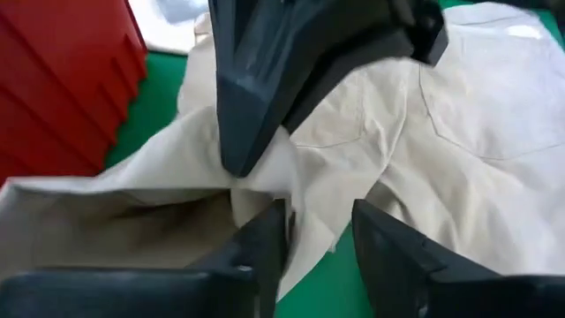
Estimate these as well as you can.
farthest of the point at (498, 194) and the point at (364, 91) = point at (364, 91)
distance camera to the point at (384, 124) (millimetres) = 318
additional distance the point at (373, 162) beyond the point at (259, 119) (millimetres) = 194
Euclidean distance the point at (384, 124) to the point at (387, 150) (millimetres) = 34
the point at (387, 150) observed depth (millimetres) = 302
